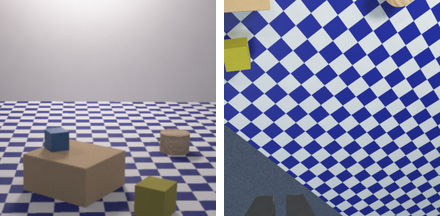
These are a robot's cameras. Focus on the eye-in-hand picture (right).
Q: Pixel (398,180): how much farther than pixel (377,19)? Use inches.
A: 8.8 inches
Q: Compute the depth of pixel (361,108) in camera coordinates. Use inches.
A: 21.7 inches
Q: Is the cube at (236,54) more remote from the camera than pixel (298,175)? Yes or no?
A: No
Q: Please tell me the depth of pixel (278,190) as seen from the camera. Use inches.
A: 78.4 inches
Q: How much distance separates the camera from pixel (359,188)? Use inches.
A: 26.7 inches
Q: What's the z-distance of pixel (292,77) from the camera? Use inches.
A: 19.2 inches
